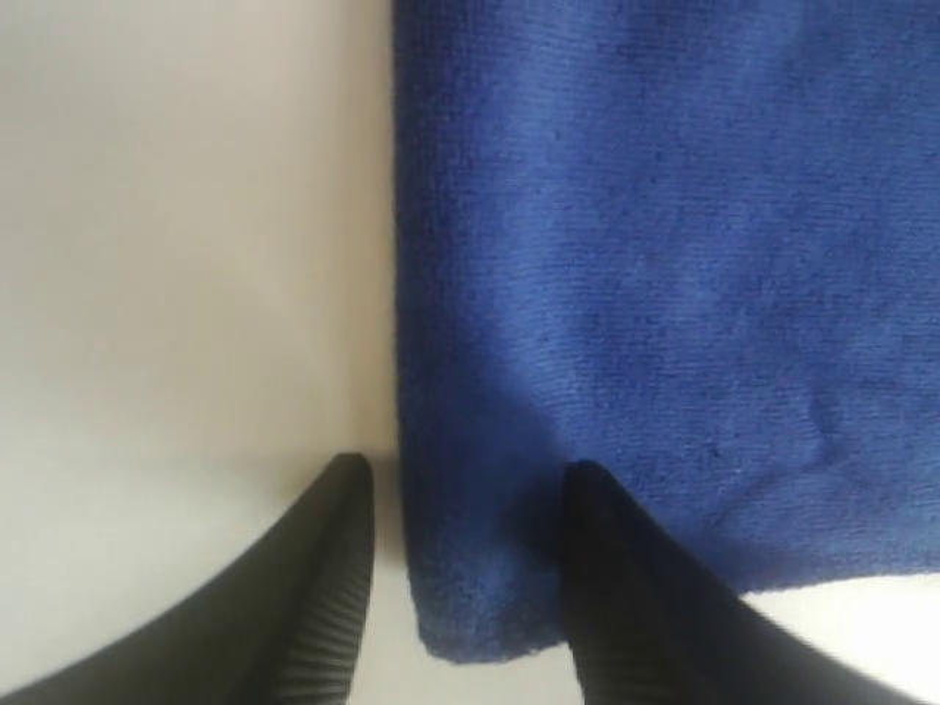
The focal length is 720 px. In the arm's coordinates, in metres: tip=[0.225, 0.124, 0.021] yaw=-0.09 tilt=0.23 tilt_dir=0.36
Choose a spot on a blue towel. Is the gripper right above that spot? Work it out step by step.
Blue towel: pixel (670, 201)
Going straight down, the gripper lands at: (456, 492)
Error right in the picture: about 0.040 m
Error up in the picture: about 0.051 m
Picture right, in the arm's axes = (cos(yaw), sin(yaw)) = (cos(-0.09), sin(-0.09)) = (0.996, -0.090)
Picture up, in the arm's axes = (-sin(yaw), cos(yaw)) = (0.090, 0.996)
Move = error right * picture right + error up * picture up = 0.040 * (0.996, -0.090) + 0.051 * (0.090, 0.996) = (0.044, 0.047) m
Goal = tip + move = (0.225, 0.124) + (0.044, 0.047) = (0.269, 0.171) m
Distance to move = sqrt(0.044^2 + 0.047^2) = 0.064 m
Lined up (within 0.02 m)? 0.064 >= 0.02, so no
